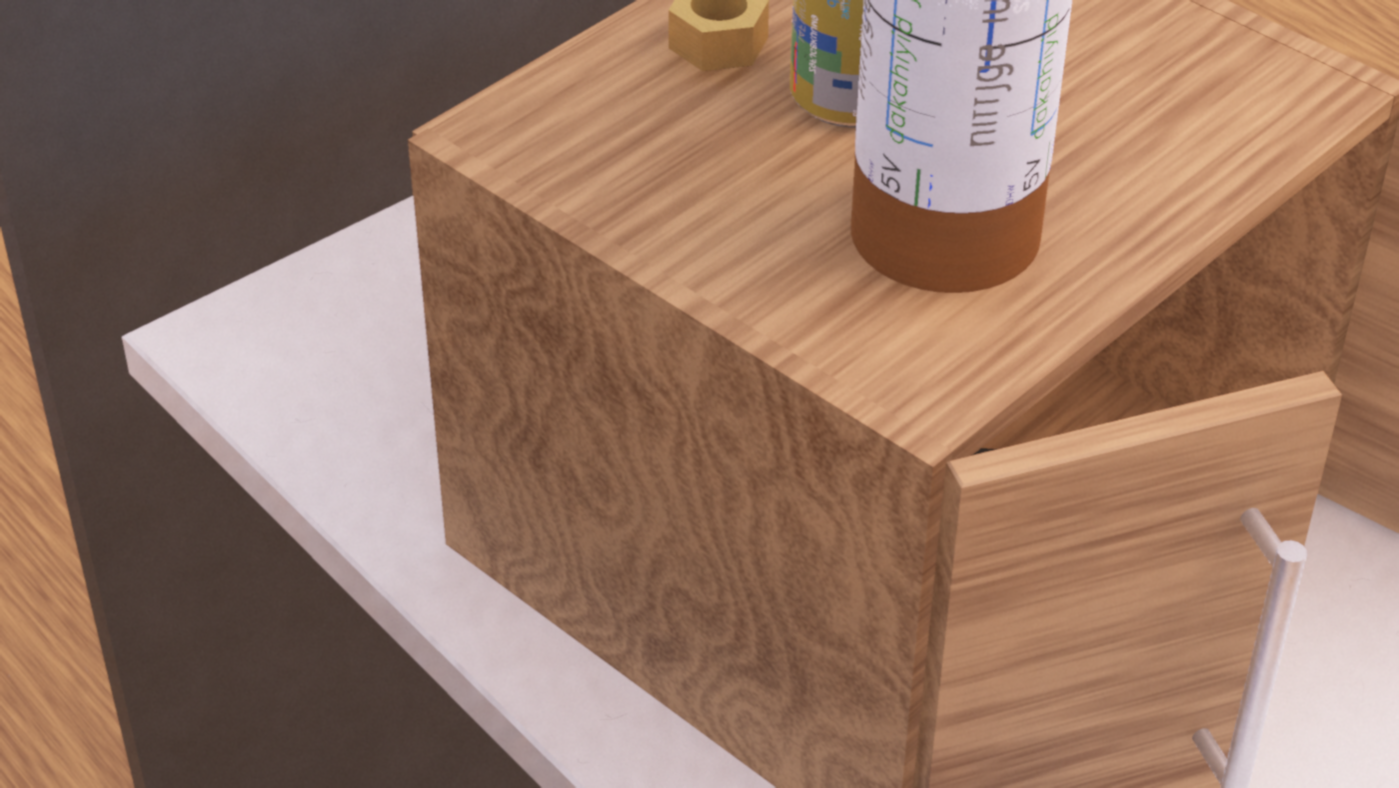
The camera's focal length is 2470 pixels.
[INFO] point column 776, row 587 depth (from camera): 1004 millimetres.
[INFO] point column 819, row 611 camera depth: 990 millimetres.
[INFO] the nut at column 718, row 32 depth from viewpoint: 1056 millimetres.
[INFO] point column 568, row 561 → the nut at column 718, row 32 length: 247 millimetres.
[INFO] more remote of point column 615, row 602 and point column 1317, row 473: Point column 615, row 602.
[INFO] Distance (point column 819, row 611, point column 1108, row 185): 210 millimetres.
